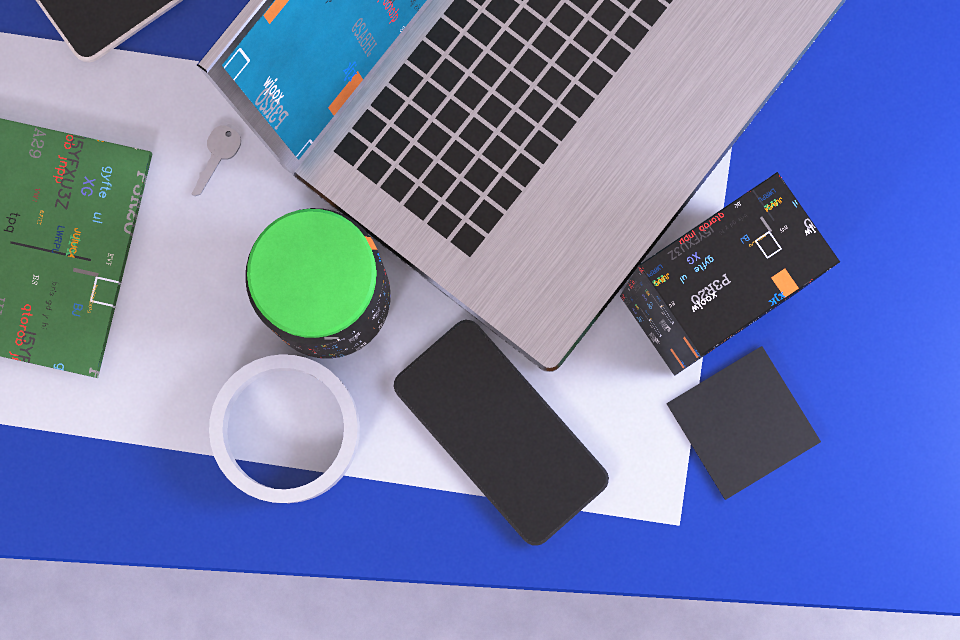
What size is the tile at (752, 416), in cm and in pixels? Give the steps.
Real size ~ 7.2 cm
Endpoints: (695, 451), (791, 393)
Size in pixels = sqrt((791 - 695)**2 + (451 - 393)**2) = 112 px
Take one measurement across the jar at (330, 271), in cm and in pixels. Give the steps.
Real size ~ 7.9 cm
Endpoints: (272, 330), (367, 235)
Size in pixels = sqrt((367 - 272)**2 + (330 - 235)**2) = 134 px
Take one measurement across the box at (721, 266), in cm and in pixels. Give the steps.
Real size ~ 6.2 cm
Endpoints: (695, 227), (757, 319)
Size in pixels = sqrt((757 - 695)**2 + (319 - 227)**2) = 111 px
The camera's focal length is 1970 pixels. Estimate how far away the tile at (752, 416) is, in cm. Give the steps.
Distance from the camera = focal length * real size / size in pixels = 1970 * 7.2 / 112 = 126.6 cm
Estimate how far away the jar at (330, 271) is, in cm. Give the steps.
Distance from the camera = focal length * real size / size in pixels = 1970 * 7.9 / 134 = 116.1 cm
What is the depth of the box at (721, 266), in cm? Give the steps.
Distance from the camera = focal length * real size / size in pixels = 1970 * 6.2 / 111 = 110.0 cm
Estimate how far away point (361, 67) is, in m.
1.24
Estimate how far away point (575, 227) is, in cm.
125.5
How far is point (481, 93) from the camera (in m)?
1.26
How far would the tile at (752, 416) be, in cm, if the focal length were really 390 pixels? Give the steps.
Distance from the camera = focal length * real size / size in pixels = 390 * 7.2 / 112 = 25.1 cm
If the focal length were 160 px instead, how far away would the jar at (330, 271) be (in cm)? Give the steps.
Distance from the camera = focal length * real size / size in pixels = 160 * 7.9 / 134 = 9.4 cm
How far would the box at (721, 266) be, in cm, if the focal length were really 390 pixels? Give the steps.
Distance from the camera = focal length * real size / size in pixels = 390 * 6.2 / 111 = 21.8 cm
